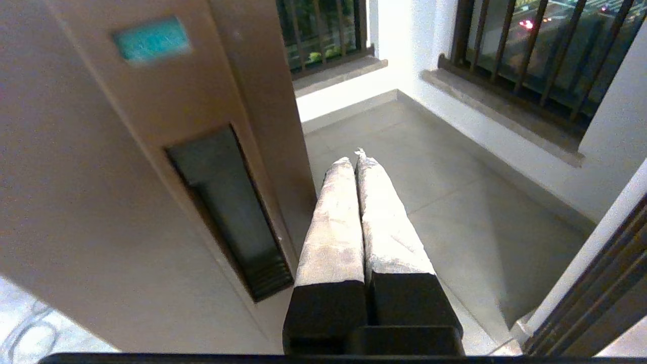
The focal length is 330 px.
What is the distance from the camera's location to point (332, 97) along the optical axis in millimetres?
1956

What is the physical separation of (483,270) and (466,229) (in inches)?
7.75

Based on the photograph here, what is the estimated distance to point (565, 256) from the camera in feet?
4.079

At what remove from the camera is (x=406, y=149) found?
1782mm

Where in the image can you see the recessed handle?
(230,212)

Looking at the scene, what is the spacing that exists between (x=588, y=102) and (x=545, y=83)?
0.181 m

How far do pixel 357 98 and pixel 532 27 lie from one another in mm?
964

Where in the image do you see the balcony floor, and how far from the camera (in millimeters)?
(455, 202), 1498 millimeters

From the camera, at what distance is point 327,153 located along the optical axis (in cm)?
182.6

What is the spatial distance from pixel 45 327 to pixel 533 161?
2073mm

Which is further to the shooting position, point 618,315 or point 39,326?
point 39,326

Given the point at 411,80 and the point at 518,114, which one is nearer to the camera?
the point at 518,114

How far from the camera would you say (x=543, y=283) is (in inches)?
46.73

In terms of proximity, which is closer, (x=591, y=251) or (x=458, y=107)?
(x=591, y=251)

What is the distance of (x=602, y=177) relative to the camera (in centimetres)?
116.3

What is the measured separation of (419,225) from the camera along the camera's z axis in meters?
1.433

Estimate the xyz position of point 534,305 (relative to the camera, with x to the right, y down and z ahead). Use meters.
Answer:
(0.737, 0.415, 1.137)

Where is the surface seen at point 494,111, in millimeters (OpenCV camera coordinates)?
(767, -332, 1462)

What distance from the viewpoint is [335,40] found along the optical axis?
1931mm

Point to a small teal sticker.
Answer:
(151,41)
